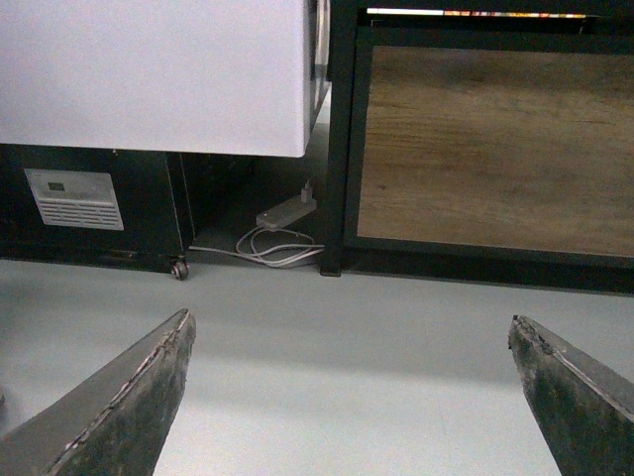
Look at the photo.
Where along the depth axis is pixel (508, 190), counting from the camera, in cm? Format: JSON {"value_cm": 85.5}
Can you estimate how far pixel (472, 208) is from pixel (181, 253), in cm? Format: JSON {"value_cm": 67.8}
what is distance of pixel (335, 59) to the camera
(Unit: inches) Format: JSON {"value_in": 28.3}
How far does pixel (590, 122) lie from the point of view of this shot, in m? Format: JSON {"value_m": 0.751}
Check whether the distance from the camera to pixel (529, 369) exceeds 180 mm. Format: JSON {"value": false}
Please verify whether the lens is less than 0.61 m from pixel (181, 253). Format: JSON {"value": false}
